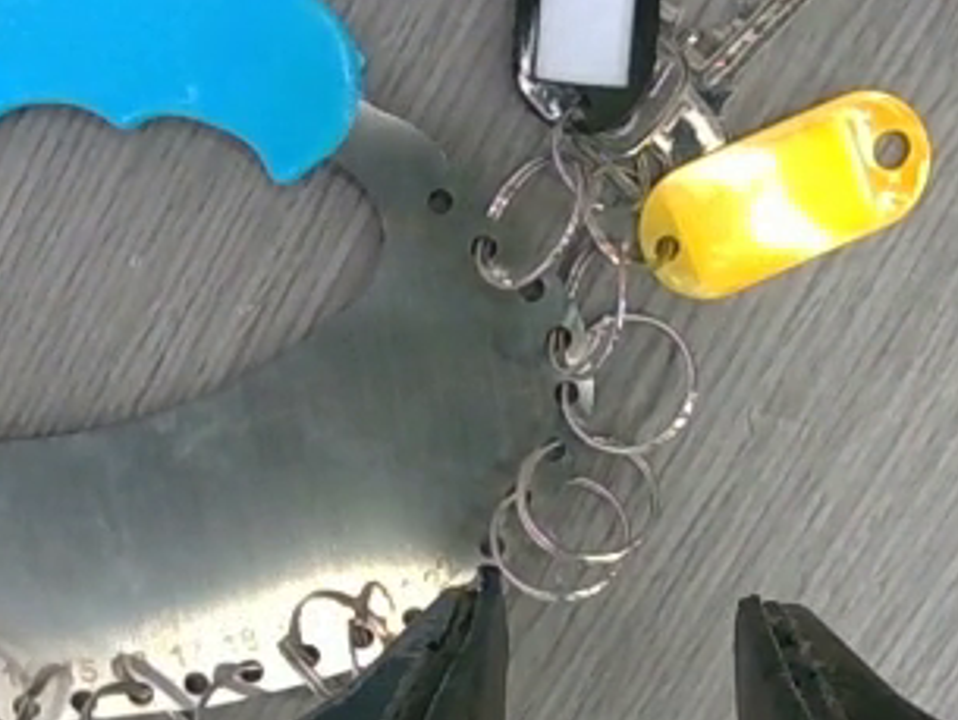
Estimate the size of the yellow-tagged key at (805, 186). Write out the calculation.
True size ≈ 4.8 cm
Edge pixels: (648, 255), (924, 135)
Apparent size = √((924 - 648)² + (255 - 135)²) = 301 px
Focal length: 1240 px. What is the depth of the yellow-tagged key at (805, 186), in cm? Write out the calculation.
Distance from the camera = focal length · true size / apparent size = 1240 · 4.8 / 301 = 19.8 cm
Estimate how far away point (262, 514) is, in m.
0.203
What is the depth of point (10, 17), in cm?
17.8
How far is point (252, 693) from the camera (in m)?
0.209
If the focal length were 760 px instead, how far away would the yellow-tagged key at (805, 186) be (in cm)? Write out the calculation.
Distance from the camera = focal length · true size / apparent size = 760 · 4.8 / 301 = 12.1 cm
